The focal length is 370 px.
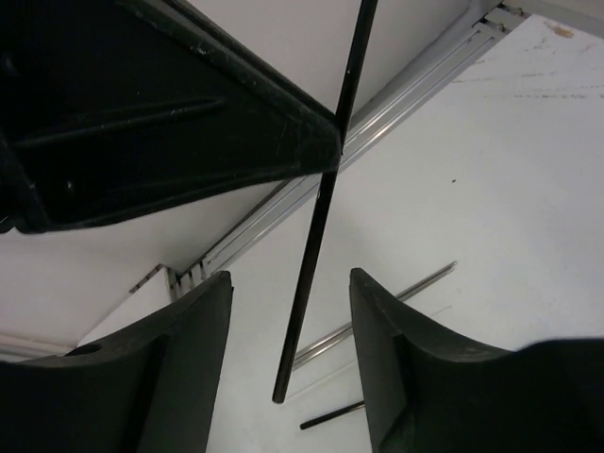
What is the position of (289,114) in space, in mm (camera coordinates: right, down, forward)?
(-4, -31, 101)

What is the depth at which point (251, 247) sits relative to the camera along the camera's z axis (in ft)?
1.971

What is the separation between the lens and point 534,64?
44.7 centimetres

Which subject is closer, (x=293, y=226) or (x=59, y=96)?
(x=59, y=96)

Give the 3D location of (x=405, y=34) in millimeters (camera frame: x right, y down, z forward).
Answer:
(166, -318, 604)

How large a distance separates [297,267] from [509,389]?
0.488m

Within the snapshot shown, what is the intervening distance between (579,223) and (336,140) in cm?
34.8

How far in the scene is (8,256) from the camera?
595 millimetres

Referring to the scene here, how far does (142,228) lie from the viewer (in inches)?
26.03

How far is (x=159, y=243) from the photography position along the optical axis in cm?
69.9

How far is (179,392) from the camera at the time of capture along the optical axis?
0.273 ft

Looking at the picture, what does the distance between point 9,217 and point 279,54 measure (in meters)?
0.520

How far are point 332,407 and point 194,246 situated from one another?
1.463ft

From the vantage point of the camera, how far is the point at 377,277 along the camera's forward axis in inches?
17.53

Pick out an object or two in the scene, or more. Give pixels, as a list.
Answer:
- dark chopstick (316, 236)

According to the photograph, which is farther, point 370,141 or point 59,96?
point 370,141

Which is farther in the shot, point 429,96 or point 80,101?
point 429,96

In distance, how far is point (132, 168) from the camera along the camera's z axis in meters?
0.101
